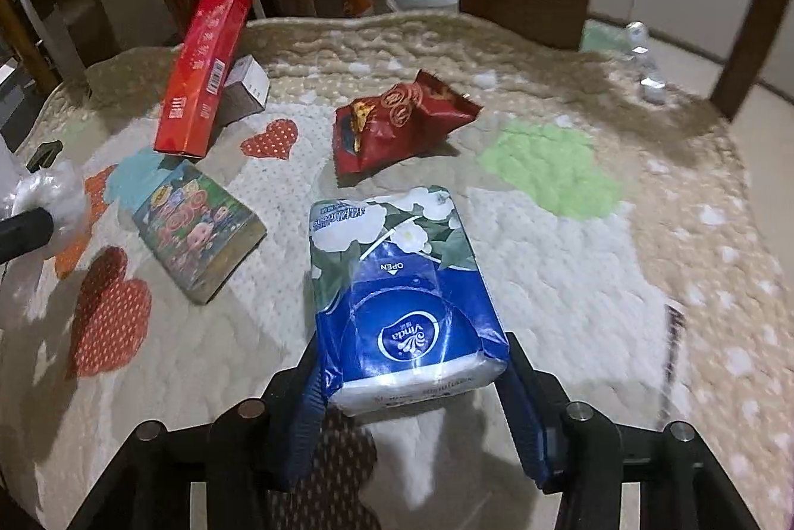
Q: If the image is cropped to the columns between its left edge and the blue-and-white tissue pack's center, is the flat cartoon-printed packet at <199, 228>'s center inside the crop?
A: Yes
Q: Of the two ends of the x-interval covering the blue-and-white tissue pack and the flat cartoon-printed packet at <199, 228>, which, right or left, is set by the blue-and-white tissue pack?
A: Right
